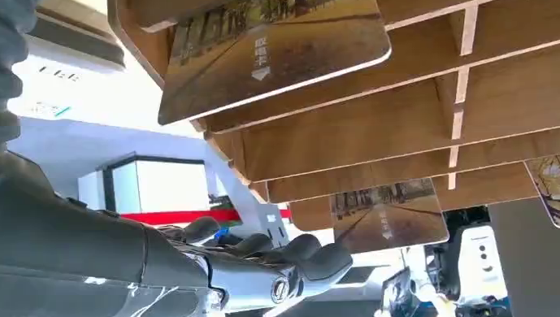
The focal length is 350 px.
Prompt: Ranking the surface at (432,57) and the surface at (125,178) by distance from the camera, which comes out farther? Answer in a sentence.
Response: Of the surface at (432,57) and the surface at (125,178), the camera is farther from the surface at (125,178).

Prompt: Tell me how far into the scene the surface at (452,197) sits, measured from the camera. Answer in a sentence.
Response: Looking through the camera, the surface at (452,197) is about 21.2 cm away.

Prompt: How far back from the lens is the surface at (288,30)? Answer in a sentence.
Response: The distance from the camera to the surface at (288,30) is 8.7 cm.

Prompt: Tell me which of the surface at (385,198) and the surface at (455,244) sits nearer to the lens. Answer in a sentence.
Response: Measured from the camera, the closer of the surface at (385,198) and the surface at (455,244) is the surface at (385,198).

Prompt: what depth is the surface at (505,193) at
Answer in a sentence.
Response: Along the camera's viewing axis, the surface at (505,193) is 20.5 cm out.

